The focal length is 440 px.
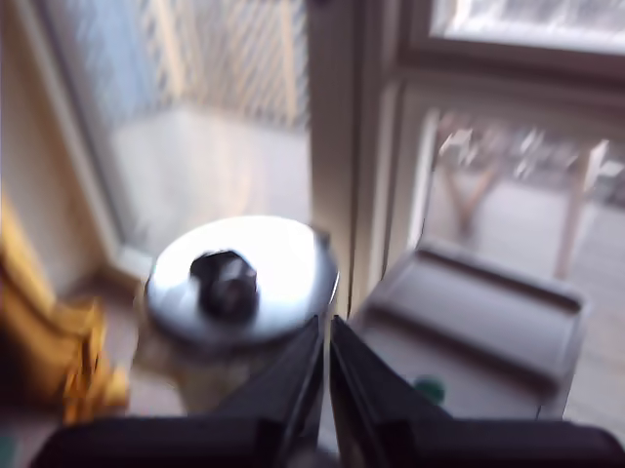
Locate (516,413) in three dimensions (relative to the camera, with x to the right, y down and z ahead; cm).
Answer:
(21.4, 19.5, 48.3)

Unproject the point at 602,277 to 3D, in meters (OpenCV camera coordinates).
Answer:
(0.490, 0.076, 0.773)

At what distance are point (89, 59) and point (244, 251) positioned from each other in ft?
3.171

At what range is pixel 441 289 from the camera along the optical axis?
2.162 feet

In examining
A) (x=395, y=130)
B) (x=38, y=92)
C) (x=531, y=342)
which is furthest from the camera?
(x=38, y=92)

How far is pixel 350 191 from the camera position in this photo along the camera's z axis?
2.670 feet

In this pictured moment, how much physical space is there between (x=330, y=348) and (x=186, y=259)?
2.225ft

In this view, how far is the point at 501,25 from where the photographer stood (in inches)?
24.87

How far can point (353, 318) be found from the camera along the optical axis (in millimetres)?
609

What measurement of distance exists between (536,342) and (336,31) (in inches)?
20.61

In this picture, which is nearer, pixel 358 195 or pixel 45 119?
pixel 358 195

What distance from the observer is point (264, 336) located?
23.73 inches

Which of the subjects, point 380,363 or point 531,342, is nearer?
point 380,363

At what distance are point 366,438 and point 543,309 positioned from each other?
616 mm

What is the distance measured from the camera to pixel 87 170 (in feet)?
5.062

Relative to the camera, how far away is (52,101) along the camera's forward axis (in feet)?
4.528

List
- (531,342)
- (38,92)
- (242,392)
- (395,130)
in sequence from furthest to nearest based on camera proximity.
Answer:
(38,92), (395,130), (531,342), (242,392)

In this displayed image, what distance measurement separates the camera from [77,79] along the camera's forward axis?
1412mm

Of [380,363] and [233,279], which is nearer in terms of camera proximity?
[380,363]

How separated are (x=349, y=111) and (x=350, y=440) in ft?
2.243

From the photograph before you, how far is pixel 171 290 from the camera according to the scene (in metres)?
0.689

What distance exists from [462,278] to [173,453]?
66.8 cm

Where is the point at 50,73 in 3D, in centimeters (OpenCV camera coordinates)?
(-81.0, -48.6, 134.8)
